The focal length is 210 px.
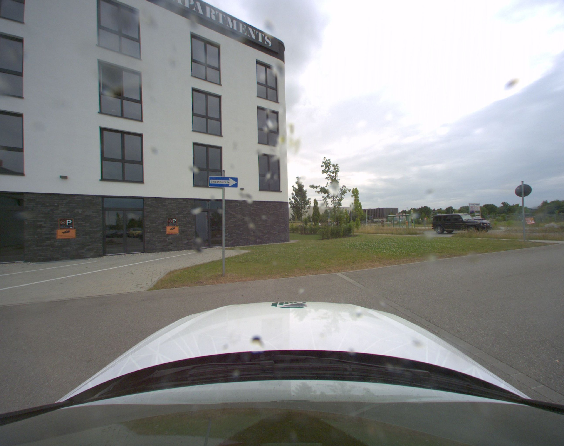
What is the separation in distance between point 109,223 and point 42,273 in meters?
4.04

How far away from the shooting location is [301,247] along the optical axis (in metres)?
11.4

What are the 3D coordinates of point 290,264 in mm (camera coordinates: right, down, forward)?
(156, 1418, 7168)

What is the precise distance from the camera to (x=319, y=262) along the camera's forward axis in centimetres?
734

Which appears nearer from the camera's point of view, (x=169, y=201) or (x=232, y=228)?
(x=169, y=201)

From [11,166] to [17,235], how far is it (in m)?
2.87

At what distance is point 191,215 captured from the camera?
39.4 feet

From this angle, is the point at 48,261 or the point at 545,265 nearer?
the point at 545,265

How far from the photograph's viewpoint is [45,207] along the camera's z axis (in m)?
9.09

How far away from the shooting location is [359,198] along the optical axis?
2891 centimetres

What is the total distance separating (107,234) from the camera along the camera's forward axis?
409 inches

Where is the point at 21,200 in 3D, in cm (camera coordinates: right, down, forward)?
(-1133, -92, 906)

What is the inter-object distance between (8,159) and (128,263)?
6.97 meters

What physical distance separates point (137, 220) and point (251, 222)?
617 centimetres

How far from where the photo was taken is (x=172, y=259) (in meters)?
9.03

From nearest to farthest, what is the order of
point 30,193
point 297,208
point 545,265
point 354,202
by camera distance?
1. point 545,265
2. point 30,193
3. point 297,208
4. point 354,202

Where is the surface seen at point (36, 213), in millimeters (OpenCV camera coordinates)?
(-10550, -363, 8926)

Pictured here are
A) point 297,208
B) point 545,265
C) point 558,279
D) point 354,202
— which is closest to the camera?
point 558,279

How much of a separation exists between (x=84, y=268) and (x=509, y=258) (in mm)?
14343

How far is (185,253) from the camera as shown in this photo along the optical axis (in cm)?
1063

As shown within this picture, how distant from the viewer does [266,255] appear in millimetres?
9048

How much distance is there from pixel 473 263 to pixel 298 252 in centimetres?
606

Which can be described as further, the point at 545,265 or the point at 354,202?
the point at 354,202
